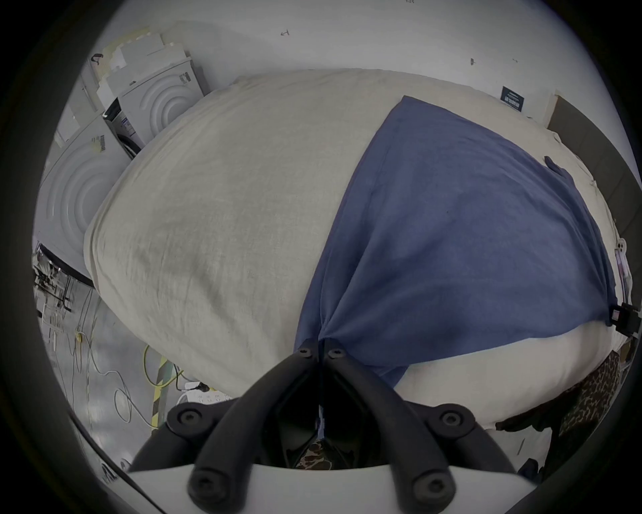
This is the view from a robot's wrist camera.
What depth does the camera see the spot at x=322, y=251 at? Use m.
It's 0.142 m away.
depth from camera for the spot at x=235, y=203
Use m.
Around 0.179 m.
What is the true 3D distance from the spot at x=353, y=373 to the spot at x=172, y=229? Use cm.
It comes to 23.7 cm.
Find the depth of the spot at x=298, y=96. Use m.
It's 0.327 m away.
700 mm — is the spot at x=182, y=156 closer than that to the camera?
Yes
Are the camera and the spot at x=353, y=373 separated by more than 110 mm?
No
